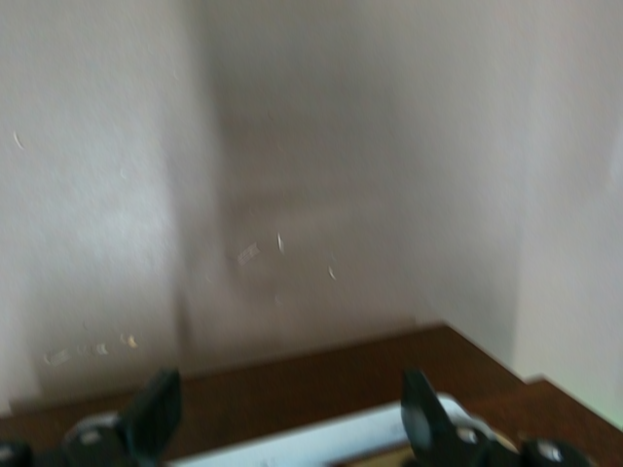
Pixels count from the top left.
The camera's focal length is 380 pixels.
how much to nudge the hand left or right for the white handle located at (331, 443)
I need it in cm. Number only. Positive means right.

1.9

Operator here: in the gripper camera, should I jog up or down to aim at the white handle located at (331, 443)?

down

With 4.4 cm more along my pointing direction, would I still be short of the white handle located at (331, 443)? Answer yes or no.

no

